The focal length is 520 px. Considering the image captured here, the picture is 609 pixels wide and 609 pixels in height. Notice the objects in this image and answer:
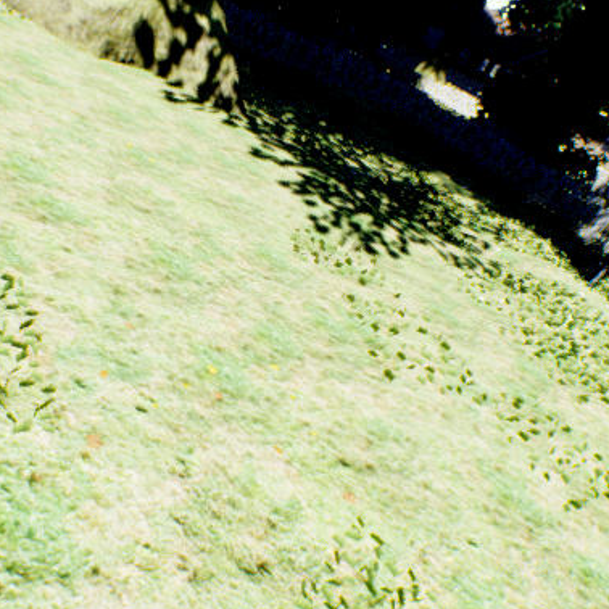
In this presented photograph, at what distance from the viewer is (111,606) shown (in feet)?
8.00

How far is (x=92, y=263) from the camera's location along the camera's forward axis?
14.5 feet

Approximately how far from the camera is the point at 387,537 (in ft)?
12.2

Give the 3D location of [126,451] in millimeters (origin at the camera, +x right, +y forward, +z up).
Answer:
(-1123, 3127, -916)

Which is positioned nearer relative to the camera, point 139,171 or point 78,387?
point 78,387

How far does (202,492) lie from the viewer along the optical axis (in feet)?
10.5

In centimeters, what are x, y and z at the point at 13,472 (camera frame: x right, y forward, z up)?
(-159, 265, -92)

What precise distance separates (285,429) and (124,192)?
3459 millimetres

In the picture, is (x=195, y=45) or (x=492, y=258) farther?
(x=492, y=258)

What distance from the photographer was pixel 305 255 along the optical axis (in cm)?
650

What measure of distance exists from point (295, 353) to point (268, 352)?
314mm

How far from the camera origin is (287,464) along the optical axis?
376 centimetres

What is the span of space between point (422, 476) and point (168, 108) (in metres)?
7.66

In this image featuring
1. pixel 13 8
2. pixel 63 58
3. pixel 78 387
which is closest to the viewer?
pixel 78 387

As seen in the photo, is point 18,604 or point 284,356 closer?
point 18,604

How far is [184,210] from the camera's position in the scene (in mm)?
6138

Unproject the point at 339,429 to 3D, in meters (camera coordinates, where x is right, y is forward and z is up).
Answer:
(0.25, 4.36, -1.01)

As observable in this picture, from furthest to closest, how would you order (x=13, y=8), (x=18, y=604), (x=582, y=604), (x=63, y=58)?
1. (x=13, y=8)
2. (x=63, y=58)
3. (x=582, y=604)
4. (x=18, y=604)

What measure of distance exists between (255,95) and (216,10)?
11.7 ft

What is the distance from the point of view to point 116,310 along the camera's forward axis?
410cm

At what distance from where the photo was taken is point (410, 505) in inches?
161

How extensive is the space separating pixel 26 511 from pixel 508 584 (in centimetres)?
329

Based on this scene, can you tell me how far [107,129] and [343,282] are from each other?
401 centimetres
